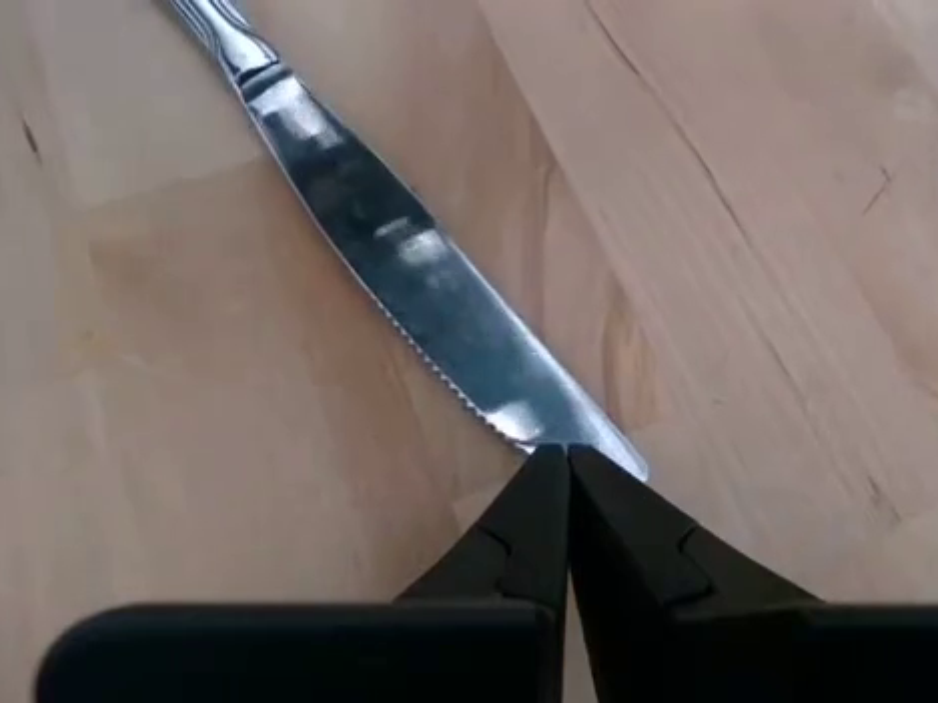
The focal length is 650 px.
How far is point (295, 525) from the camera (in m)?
0.108
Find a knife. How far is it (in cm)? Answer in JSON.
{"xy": [455, 321], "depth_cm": 12.0}
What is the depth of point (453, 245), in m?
0.125
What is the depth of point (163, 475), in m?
0.109
